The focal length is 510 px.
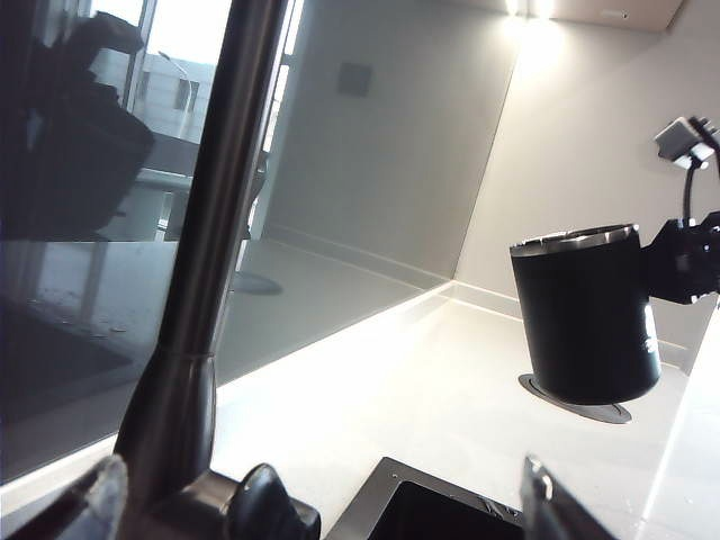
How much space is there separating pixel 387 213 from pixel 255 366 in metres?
0.33

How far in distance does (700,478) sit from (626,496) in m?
0.16

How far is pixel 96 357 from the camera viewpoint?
0.928ft

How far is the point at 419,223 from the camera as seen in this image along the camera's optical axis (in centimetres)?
89.1

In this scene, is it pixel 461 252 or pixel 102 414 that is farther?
pixel 461 252

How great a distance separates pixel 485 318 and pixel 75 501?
1222 mm

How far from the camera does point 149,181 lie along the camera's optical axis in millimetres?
283

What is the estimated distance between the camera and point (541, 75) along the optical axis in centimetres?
129.5

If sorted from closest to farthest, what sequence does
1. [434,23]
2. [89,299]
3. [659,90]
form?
1. [89,299]
2. [434,23]
3. [659,90]

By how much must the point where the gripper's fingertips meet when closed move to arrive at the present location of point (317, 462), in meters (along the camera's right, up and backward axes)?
(-0.035, -0.126, -0.342)

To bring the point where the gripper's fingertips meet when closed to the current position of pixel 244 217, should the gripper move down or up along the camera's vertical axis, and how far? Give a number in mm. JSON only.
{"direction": "up", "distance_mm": 60}

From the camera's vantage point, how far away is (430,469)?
472 millimetres

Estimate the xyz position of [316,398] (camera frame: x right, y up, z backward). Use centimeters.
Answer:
(-5.9, -14.1, -56.6)

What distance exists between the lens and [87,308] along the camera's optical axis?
0.879 ft

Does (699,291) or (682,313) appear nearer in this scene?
(699,291)

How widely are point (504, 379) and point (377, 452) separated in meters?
0.38

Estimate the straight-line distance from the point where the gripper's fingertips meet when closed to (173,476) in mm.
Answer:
144

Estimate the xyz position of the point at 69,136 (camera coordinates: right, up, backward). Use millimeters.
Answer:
(-134, 60, -229)

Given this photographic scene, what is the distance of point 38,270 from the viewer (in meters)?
0.23

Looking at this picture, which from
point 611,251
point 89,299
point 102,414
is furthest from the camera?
point 611,251

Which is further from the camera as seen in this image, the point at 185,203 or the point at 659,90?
the point at 659,90

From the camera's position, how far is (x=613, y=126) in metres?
1.25

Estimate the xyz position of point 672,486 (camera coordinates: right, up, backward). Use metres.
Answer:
(0.334, -0.238, -0.565)

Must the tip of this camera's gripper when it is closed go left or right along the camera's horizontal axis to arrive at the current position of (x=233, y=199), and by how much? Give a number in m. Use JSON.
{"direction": "left", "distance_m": 0.045}

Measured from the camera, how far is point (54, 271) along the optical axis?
0.793ft

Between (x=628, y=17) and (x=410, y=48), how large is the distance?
819 millimetres

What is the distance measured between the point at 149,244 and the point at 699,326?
1312 mm
